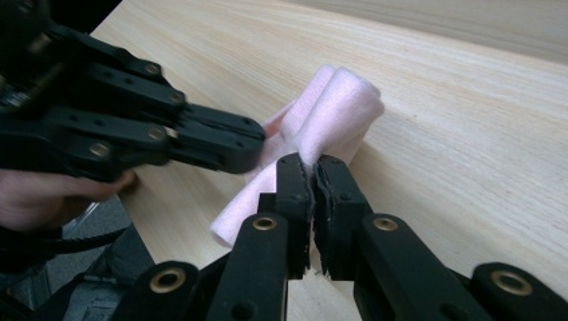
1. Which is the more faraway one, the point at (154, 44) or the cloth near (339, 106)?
the point at (154, 44)
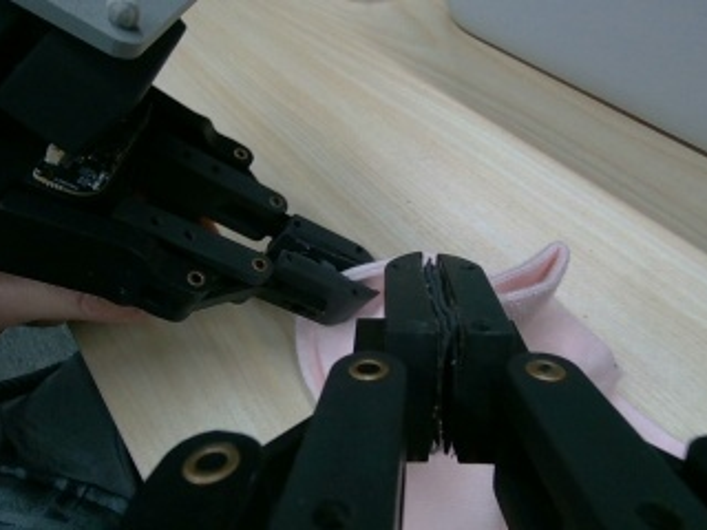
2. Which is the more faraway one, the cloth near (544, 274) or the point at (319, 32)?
the point at (319, 32)
